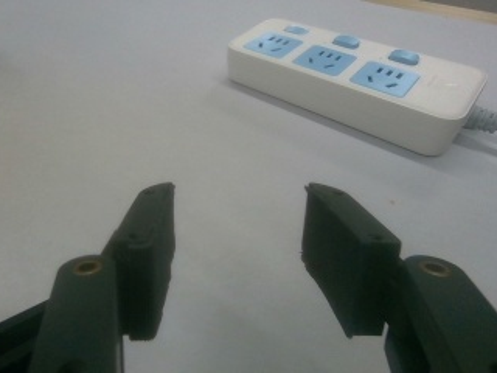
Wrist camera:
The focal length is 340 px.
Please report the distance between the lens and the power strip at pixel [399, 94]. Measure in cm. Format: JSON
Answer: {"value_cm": 20.1}
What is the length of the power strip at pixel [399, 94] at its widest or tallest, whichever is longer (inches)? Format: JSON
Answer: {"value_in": 6.3}
